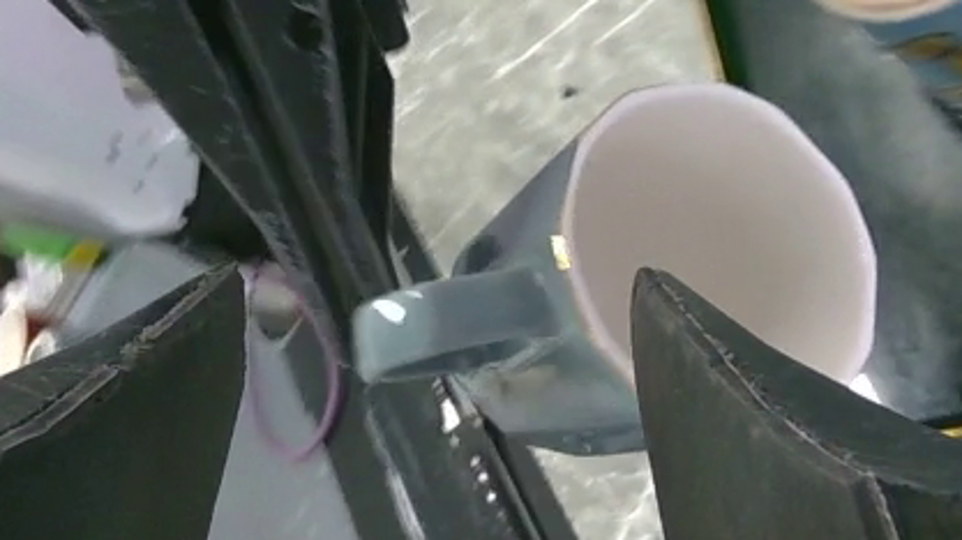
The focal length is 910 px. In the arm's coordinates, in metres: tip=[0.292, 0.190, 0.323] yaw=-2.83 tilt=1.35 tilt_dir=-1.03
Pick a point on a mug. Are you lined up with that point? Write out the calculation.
Mug: at (707, 250)
Going straight down, the gripper lands at: (603, 329)
Error right in the image ~ 0.003 m
Error up in the image ~ 0.024 m
Image right, in the arm's axes = (cos(yaw), sin(yaw)) = (cos(-2.83), sin(-2.83)) = (-0.952, -0.307)
Image up, in the arm's axes = (-sin(yaw), cos(yaw)) = (0.307, -0.952)
Move = error right * image right + error up * image up = 0.003 * (-0.952, -0.307) + 0.024 * (0.307, -0.952) = (0.005, -0.024) m
New position = tip + move = (0.292, 0.190) + (0.005, -0.024) = (0.297, 0.166) m
Length of the move = sqrt(0.005**2 + (-0.024)**2) = 0.025 m
Lined up (within 0.02 m)? 0.025 >= 0.02, so no
